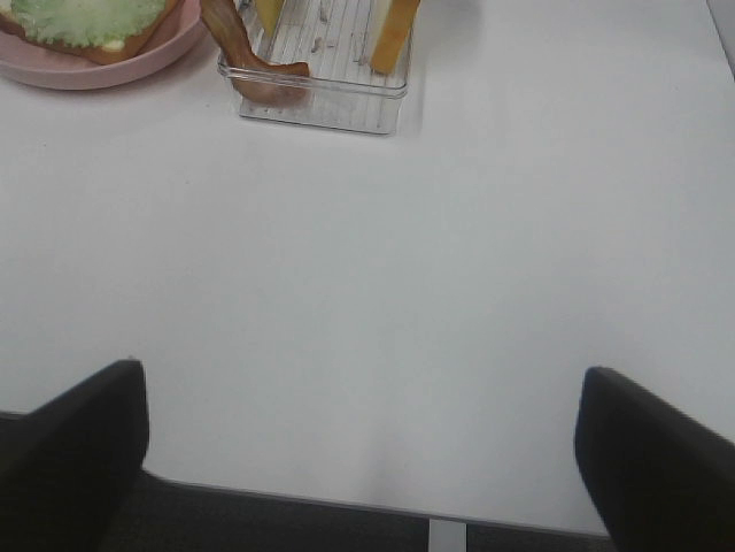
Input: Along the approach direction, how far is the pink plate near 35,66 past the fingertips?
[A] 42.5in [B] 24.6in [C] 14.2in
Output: [C]
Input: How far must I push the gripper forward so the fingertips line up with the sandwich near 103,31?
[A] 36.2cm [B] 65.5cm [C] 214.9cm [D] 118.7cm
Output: [A]
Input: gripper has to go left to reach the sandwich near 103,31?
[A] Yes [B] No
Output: [A]
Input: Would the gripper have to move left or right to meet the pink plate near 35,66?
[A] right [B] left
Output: [B]
